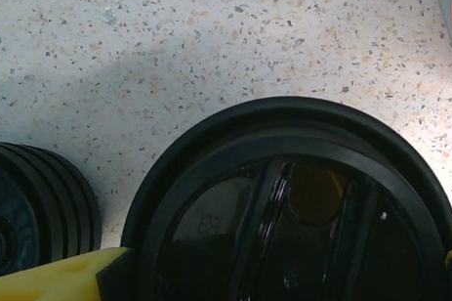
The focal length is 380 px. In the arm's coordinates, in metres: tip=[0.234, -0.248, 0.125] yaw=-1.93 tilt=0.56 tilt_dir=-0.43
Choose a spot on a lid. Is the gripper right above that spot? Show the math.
Lid: pixel (293, 179)
Spot straight below the gripper: (288, 269)
Error right in the image ~ 0.001 m
Error up in the image ~ 0.023 m
Image right, in the arm's axes = (cos(yaw), sin(yaw)) = (cos(-1.93), sin(-1.93)) = (-0.352, -0.936)
Image up, in the arm's axes = (-sin(yaw), cos(yaw)) = (0.936, -0.352)
Move = error right * image right + error up * image up = 0.001 * (-0.352, -0.936) + 0.023 * (0.936, -0.352) = (0.021, -0.009) m
Goal = tip + move = (0.234, -0.248) + (0.021, -0.009) = (0.255, -0.257) m
Distance to move = sqrt(0.021**2 + (-0.009)**2) = 0.023 m
Lined up (within 0.02 m)? 0.023 >= 0.02, so no
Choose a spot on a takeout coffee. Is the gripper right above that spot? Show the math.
Takeout coffee: pixel (288, 238)
Spot straight below the gripper: (288, 269)
Error right in the image ~ 0.000 m
Error up in the image ~ 0.009 m
Image right, in the arm's axes = (cos(yaw), sin(yaw)) = (cos(-1.93), sin(-1.93)) = (-0.352, -0.936)
Image up, in the arm's axes = (-sin(yaw), cos(yaw)) = (0.936, -0.352)
Move = error right * image right + error up * image up = 0.000 * (-0.352, -0.936) + 0.009 * (0.936, -0.352) = (0.008, -0.003) m
Goal = tip + move = (0.234, -0.248) + (0.008, -0.003) = (0.242, -0.251) m
Distance to move = sqrt(0.008**2 + (-0.003)**2) = 0.009 m
Lined up (within 0.02 m)? 0.009 < 0.02, so yes
